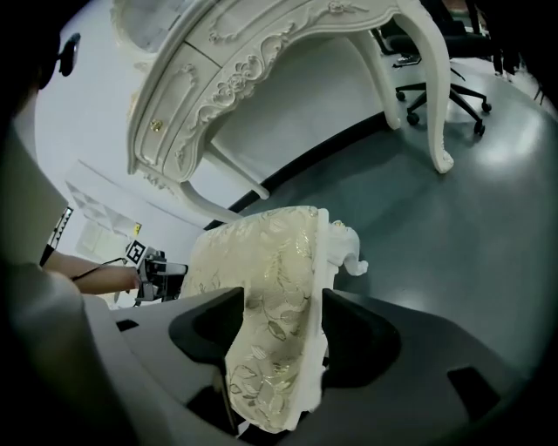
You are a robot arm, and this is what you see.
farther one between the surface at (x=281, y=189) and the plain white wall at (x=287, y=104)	surface at (x=281, y=189)
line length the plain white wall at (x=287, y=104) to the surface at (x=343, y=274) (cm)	77
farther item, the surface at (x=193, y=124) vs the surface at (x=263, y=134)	surface at (x=263, y=134)
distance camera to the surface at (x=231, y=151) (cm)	71
